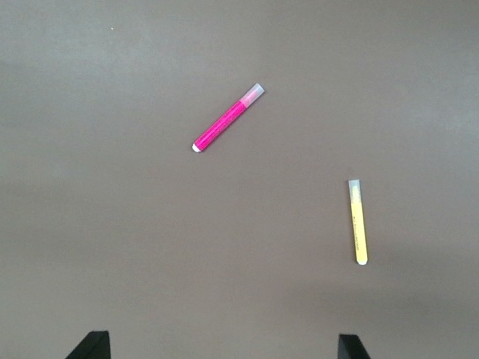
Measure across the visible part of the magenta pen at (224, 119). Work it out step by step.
True size ≈ 13.7 cm
Endpoints: (193, 150), (261, 86)
Size in pixels = √((261 − 193)² + (150 − 86)²) = 93 px
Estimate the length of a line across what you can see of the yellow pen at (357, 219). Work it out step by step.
True size ≈ 13.1 cm
Endpoints: (354, 180), (362, 264)
Size in pixels = √((362 − 354)² + (264 − 180)²) = 84 px
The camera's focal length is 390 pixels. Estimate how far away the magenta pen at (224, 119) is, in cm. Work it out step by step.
Distance from the camera = focal length × true size ÷ size in pixels = 390 × 13.7 ÷ 93 = 57.5 cm
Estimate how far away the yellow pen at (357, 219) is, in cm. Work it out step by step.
Distance from the camera = focal length × true size ÷ size in pixels = 390 × 13.1 ÷ 84 = 60.8 cm
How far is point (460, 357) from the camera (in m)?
0.630
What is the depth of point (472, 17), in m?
0.542
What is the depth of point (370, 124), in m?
0.570
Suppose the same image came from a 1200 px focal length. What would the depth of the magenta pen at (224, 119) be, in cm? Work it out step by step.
Distance from the camera = focal length × true size ÷ size in pixels = 1200 × 13.7 ÷ 93 = 176.8 cm
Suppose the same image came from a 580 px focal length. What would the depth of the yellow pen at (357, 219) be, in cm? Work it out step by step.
Distance from the camera = focal length × true size ÷ size in pixels = 580 × 13.1 ÷ 84 = 90.5 cm
